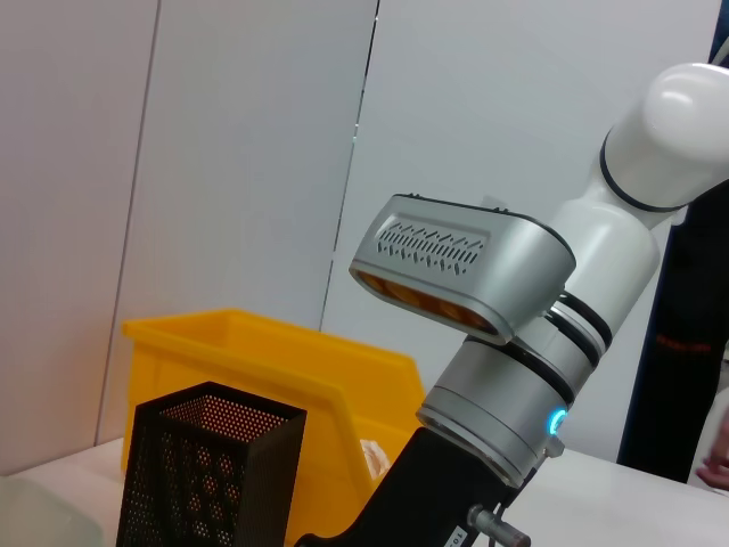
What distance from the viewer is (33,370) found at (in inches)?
19.95

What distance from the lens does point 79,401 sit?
1.821 ft

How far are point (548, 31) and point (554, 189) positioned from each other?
0.19 m

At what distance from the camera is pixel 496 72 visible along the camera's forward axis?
0.86m

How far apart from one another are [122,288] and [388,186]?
42.9cm

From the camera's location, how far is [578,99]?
0.83 metres

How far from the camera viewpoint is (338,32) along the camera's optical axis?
0.82 metres

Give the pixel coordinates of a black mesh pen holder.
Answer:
(205,467)

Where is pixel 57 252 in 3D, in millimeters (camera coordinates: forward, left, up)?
(502, 215, 17)

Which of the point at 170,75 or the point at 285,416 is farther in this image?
the point at 170,75

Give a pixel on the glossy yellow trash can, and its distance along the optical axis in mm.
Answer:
(296, 376), 454 mm

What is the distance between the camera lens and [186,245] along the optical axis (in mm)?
635

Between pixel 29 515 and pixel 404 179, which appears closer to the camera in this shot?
pixel 29 515

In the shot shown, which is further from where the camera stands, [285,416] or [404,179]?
[404,179]

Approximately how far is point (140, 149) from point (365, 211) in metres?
0.41

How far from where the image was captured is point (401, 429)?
1.859 ft

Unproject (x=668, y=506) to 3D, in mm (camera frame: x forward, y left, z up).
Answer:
(683, -303, -224)

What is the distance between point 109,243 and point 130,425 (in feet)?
0.47

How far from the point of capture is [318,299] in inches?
36.44
